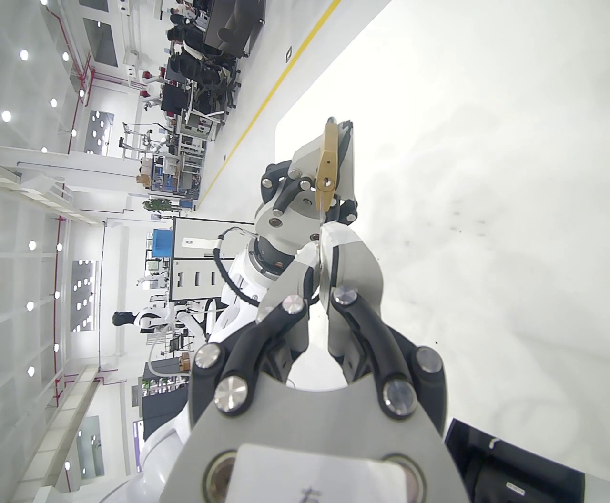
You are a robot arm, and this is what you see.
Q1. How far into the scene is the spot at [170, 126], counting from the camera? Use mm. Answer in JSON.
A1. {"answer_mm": 4731}

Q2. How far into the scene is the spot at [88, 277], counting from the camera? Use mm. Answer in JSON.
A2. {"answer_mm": 4926}

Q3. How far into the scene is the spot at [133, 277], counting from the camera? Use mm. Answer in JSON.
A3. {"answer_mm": 5176}

